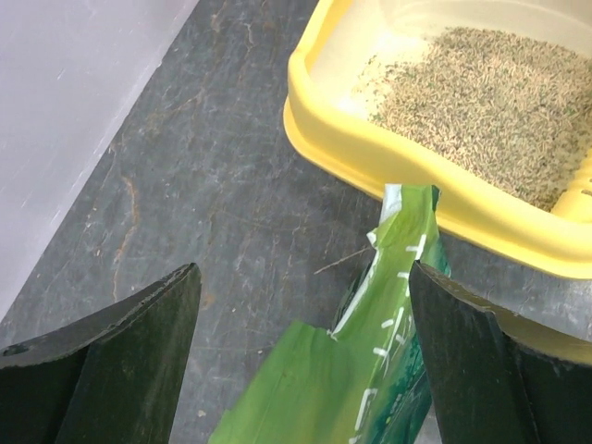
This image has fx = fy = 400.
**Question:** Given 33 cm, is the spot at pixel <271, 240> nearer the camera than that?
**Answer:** no

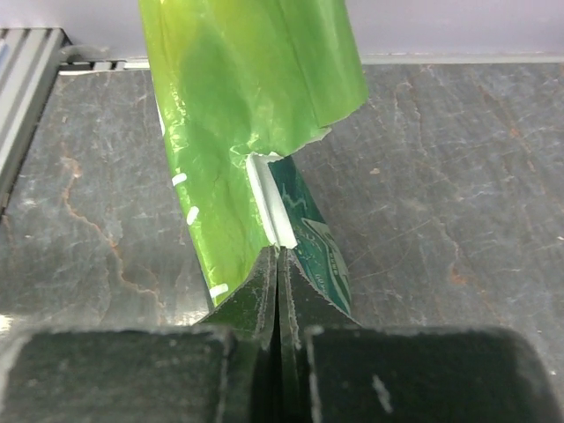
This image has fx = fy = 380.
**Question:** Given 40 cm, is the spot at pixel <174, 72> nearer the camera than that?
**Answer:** yes

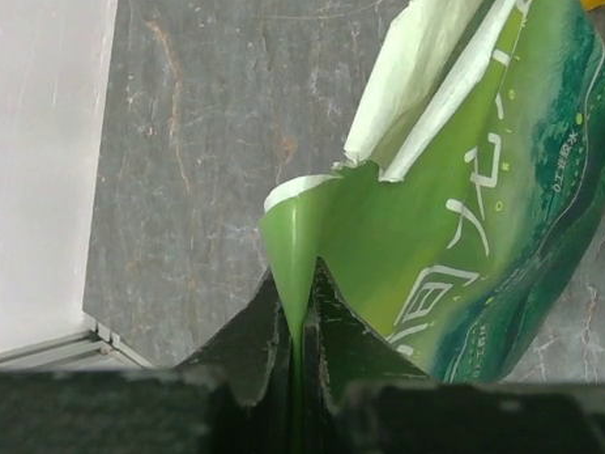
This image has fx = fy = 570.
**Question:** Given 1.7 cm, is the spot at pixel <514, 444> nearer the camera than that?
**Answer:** no

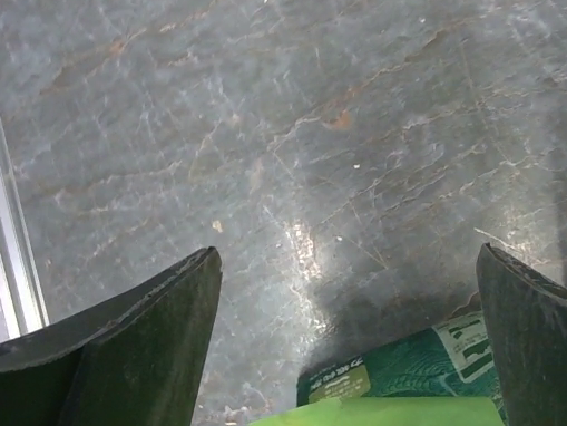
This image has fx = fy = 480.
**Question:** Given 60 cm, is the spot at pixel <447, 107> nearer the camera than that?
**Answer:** yes

